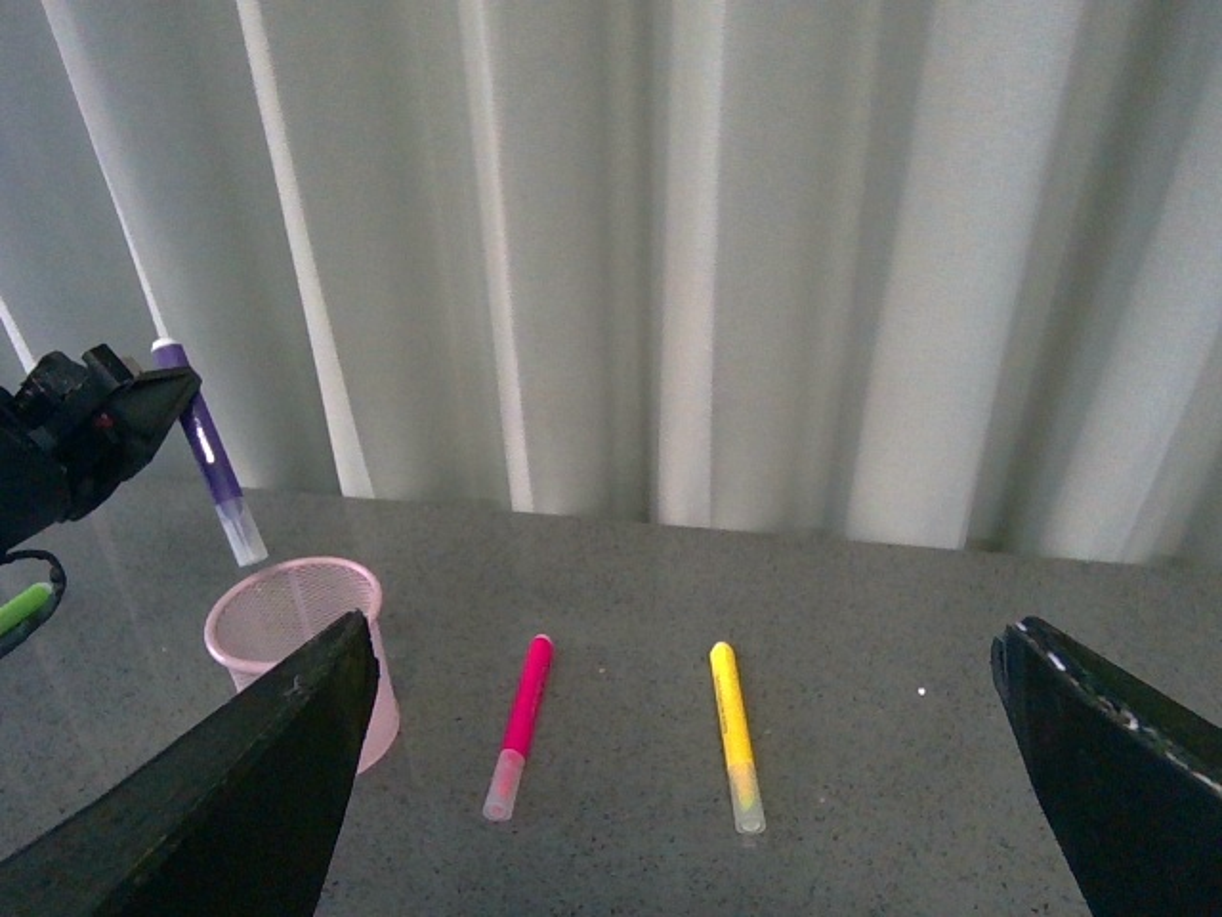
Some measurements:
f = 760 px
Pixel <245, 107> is 0.331 meters above the table.
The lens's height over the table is 0.362 meters.
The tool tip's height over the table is 0.293 meters.
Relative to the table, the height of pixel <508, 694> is 0.000 meters.
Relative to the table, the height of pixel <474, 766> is 0.000 meters.
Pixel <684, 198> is 0.270 meters above the table.
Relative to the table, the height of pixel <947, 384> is 0.143 meters.
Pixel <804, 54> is 0.357 meters above the table.
